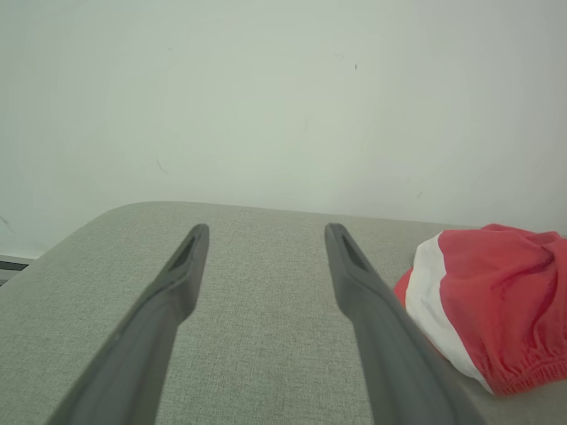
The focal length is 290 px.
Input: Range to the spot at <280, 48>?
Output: 54.5 centimeters
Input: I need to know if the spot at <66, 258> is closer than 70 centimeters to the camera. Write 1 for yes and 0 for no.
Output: 1
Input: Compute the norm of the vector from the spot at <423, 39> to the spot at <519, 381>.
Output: 55.5 centimeters
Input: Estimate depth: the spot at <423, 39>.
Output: 53.8 centimeters
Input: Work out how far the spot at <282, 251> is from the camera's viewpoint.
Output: 35.8 centimeters
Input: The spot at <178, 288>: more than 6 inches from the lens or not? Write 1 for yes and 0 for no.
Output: 0
